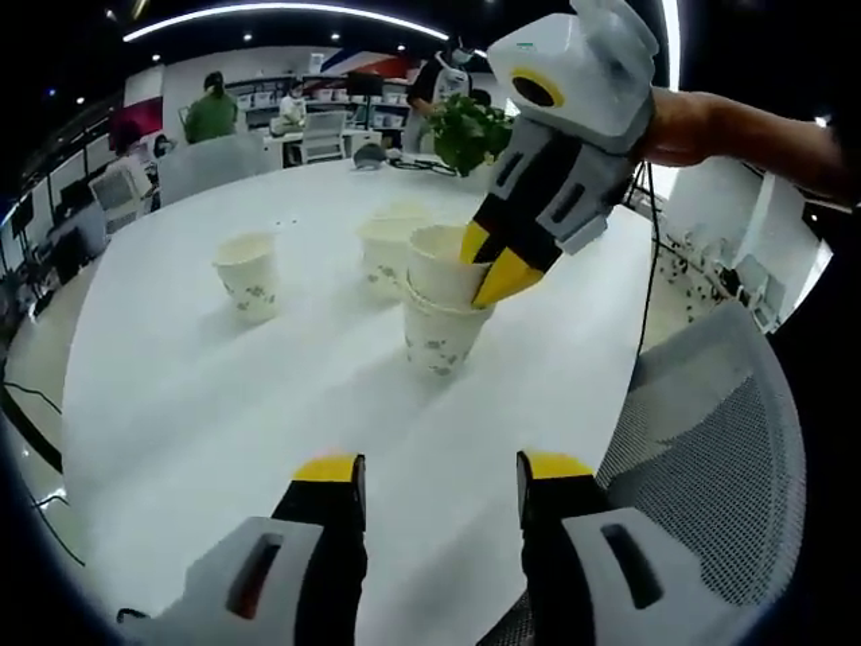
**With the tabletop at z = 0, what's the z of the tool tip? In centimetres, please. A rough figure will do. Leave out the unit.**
9

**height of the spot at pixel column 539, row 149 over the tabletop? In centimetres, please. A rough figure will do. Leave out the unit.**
20

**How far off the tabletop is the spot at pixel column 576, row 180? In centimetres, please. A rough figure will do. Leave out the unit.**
19

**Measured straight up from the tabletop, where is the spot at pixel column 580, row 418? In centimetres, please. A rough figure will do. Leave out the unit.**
0

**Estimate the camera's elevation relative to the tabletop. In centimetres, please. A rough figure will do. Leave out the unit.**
21

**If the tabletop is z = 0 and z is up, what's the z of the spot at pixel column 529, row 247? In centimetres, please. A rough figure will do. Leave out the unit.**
15

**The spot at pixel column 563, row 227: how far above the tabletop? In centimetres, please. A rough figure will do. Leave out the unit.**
17

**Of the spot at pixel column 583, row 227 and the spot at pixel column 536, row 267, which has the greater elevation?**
spot at pixel column 583, row 227

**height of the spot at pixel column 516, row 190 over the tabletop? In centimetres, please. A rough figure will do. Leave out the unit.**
17

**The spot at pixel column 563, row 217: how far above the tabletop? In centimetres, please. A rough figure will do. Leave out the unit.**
17

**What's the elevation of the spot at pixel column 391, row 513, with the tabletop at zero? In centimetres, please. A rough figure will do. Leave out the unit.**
0

